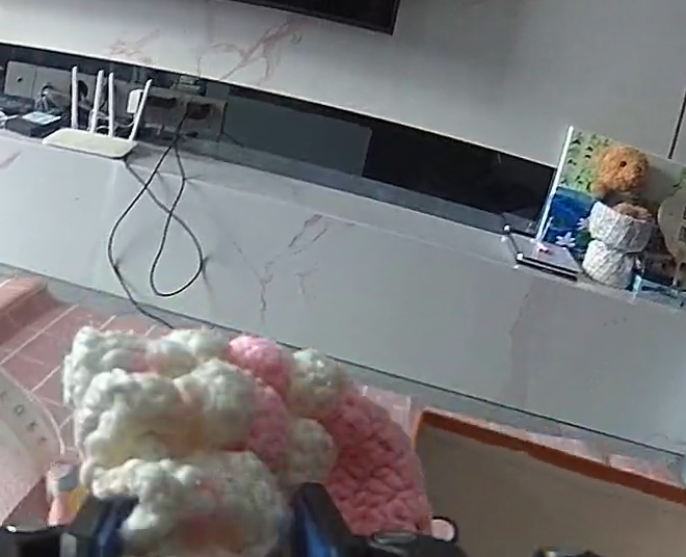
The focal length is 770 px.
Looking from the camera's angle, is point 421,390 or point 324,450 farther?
point 421,390

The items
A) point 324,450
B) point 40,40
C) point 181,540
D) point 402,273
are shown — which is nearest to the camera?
point 181,540

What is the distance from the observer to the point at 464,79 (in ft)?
5.710

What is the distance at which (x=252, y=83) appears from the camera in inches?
70.93

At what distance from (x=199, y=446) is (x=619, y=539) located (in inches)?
13.09

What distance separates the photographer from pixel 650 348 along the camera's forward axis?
160.6cm

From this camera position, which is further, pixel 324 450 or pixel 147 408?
pixel 324 450

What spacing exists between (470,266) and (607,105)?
53.0cm

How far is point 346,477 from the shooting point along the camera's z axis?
0.163 metres

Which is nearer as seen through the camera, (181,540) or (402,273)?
(181,540)

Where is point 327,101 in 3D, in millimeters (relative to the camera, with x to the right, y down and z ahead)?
(-29, -413, 1795)

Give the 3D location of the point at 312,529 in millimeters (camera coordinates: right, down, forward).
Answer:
(-4, 39, 117)

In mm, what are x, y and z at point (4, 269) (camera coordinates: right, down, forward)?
(-786, -26, 1703)

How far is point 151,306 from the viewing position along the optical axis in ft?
5.588

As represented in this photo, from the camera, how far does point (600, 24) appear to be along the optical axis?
1662 millimetres

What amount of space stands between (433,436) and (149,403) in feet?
0.909

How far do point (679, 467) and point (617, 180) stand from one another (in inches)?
25.30

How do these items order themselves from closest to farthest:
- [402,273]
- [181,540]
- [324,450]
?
[181,540] → [324,450] → [402,273]

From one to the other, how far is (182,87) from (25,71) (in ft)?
1.416

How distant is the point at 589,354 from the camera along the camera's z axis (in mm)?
1625

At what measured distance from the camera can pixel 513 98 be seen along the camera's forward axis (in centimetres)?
173.9

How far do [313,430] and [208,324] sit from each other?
5.179ft

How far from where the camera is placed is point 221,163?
1769 mm
